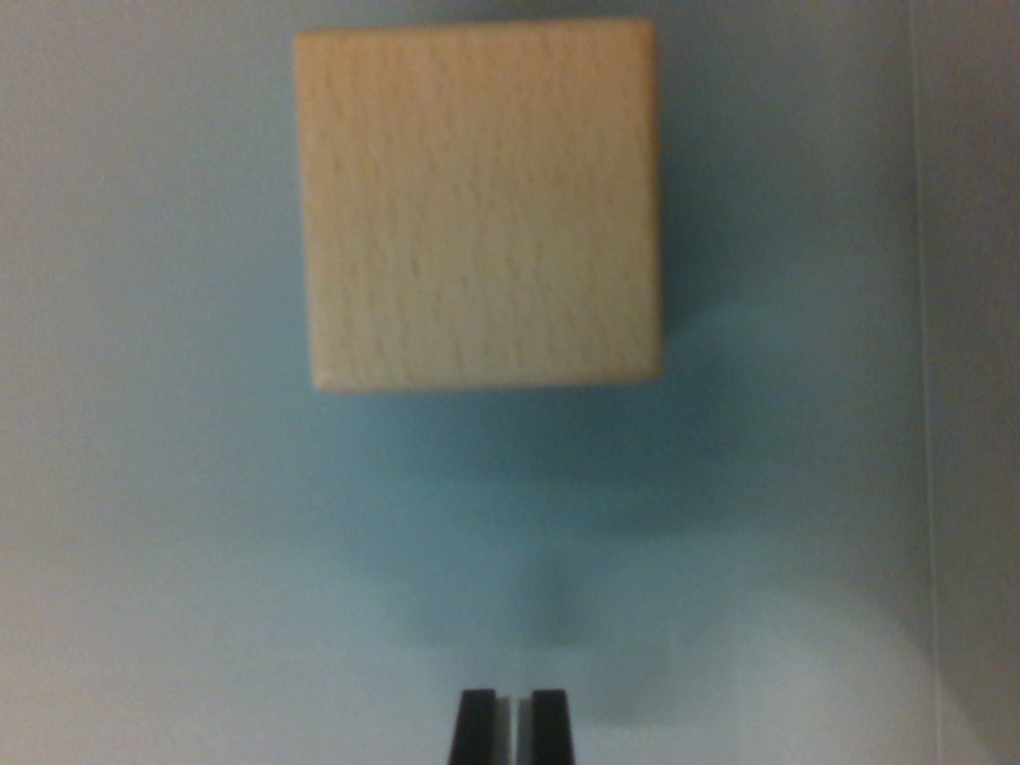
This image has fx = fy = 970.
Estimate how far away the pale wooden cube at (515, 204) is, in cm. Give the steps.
Real size ≈ 4.3 cm
Edges: (303, 212), (658, 199)
Apparent size = √((658 - 303)² + (212 - 199)²) = 355 px
Distance from the camera = focal length · real size / apparent size = 970 · 4.3 / 355 = 11.7 cm
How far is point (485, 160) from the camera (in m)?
0.118
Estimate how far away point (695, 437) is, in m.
0.164
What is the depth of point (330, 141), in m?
0.118
